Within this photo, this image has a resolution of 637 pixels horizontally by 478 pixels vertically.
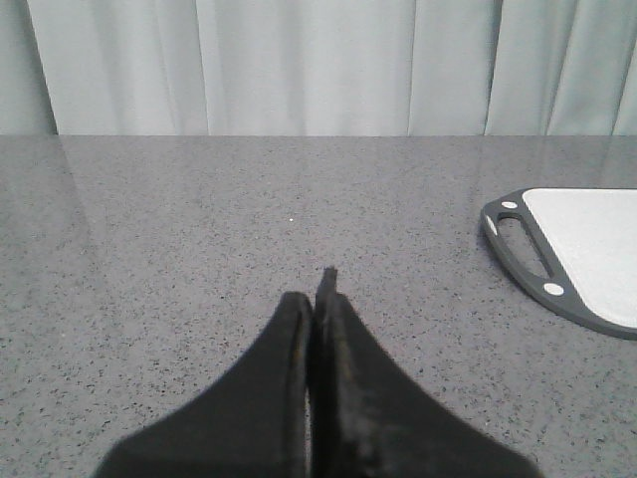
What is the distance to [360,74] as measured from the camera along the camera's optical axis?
0.74 metres

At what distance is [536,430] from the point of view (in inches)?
11.54

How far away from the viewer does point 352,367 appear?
0.08 metres

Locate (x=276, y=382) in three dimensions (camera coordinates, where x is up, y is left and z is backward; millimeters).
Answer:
(-26, 7, -77)

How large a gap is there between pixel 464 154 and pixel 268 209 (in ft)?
1.01

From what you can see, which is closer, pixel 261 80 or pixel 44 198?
pixel 44 198

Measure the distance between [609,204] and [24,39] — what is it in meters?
0.83

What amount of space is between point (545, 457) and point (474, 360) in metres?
0.08

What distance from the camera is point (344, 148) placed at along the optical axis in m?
0.73

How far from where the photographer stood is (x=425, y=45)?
705 millimetres

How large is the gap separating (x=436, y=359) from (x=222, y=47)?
1.862 feet

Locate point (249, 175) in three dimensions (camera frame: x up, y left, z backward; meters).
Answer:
(0.055, 0.093, -0.650)

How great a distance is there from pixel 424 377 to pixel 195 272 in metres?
0.23

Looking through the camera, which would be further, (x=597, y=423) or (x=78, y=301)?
(x=78, y=301)

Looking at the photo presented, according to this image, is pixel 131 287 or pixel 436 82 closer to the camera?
pixel 131 287

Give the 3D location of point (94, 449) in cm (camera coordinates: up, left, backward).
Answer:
(-13.7, 13.2, -28.9)

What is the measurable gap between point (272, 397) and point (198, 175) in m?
0.61

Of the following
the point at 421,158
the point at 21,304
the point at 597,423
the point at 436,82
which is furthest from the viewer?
the point at 436,82

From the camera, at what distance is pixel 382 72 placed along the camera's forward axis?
731 millimetres

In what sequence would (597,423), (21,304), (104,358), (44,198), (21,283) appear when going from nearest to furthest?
(597,423)
(104,358)
(21,304)
(21,283)
(44,198)

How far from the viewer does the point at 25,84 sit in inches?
30.87

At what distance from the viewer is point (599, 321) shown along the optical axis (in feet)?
1.21

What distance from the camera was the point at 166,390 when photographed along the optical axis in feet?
1.07
